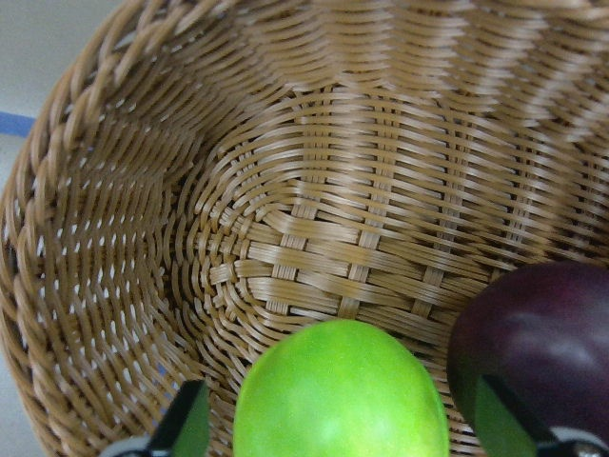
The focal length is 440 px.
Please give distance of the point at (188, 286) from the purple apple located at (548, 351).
A straight line from the point at (188, 286) to the purple apple located at (548, 351) would be 14.9 cm long.
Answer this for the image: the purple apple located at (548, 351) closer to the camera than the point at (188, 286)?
yes
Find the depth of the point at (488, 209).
Relative to the camera, the point at (488, 209) sits at a depth of 20.1 cm.
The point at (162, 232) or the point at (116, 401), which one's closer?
In the depth comparison of the point at (116, 401) and the point at (162, 232), the closer one is the point at (116, 401).
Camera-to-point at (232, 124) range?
The depth at the point at (232, 124) is 19.6 cm.
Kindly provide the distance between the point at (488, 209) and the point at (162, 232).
The Euclidean distance from the point at (488, 209) to the point at (162, 232) measures 15.0 cm.
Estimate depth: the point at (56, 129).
Looking through the camera, the point at (56, 129) is about 13.7 cm away.
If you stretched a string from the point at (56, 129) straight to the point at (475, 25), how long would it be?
Taking depth into account, the point at (56, 129) and the point at (475, 25) are 14.2 cm apart.
